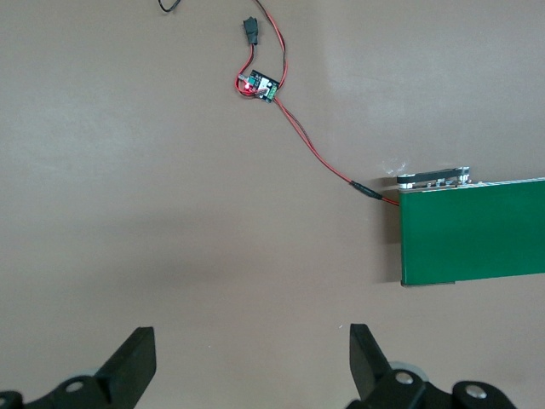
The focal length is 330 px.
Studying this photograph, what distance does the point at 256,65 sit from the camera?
53.2 cm

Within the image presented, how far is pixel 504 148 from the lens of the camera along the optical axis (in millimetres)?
549

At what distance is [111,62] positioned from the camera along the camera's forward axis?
534 mm

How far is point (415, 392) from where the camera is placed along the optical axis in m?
0.10

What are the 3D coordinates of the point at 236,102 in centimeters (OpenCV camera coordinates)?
(-6.4, -17.4, 54.3)

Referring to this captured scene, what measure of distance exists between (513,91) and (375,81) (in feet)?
0.73

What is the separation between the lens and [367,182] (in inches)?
22.16

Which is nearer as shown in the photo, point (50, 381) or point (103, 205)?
point (103, 205)

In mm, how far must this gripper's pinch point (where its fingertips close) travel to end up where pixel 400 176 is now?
406

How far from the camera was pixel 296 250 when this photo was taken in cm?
58.6

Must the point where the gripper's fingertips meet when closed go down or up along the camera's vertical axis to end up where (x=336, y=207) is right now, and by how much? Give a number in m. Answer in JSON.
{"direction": "up", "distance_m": 0.063}

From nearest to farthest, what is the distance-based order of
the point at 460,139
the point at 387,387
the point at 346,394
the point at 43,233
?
the point at 387,387, the point at 460,139, the point at 43,233, the point at 346,394

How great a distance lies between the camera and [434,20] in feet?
1.69

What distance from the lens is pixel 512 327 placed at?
605mm

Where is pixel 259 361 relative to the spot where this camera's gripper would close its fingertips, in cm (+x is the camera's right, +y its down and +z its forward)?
(-2.0, 23.0, 46.1)

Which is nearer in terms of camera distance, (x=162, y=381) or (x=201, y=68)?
(x=201, y=68)

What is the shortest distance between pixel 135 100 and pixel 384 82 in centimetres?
41.0

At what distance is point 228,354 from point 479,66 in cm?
66.3

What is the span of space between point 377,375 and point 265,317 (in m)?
0.52

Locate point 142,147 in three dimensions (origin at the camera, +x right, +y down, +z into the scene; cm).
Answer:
(-22.5, -10.2, 55.8)

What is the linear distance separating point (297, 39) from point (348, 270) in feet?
1.31

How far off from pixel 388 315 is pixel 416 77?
0.42 meters

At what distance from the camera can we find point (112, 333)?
0.62 meters

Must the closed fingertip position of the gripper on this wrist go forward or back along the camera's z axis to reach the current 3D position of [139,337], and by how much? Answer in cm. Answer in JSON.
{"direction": "back", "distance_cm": 2.7}

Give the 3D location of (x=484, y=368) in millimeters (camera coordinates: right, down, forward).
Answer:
(396, 304, 620)

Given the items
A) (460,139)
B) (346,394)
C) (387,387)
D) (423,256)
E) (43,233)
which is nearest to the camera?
(387,387)

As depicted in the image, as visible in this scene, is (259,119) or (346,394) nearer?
(259,119)
